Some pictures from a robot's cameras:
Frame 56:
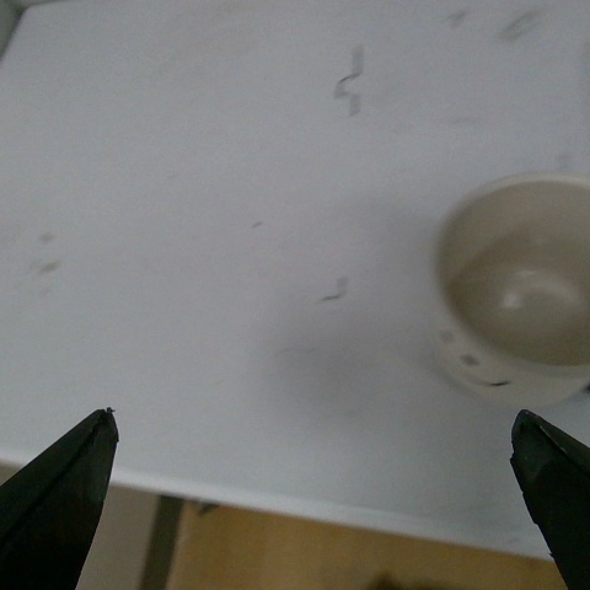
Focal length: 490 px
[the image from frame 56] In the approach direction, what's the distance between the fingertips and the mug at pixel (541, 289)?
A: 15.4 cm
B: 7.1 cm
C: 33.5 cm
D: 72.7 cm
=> A: 15.4 cm
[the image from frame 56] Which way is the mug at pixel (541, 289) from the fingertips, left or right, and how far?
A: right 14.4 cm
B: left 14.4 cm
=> A: right 14.4 cm
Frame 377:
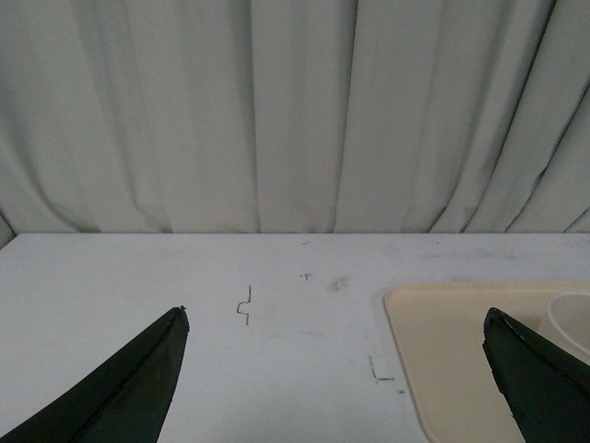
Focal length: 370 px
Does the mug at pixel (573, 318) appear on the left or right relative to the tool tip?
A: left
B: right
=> B: right
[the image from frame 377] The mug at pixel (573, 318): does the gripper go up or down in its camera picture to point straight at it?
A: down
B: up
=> A: down
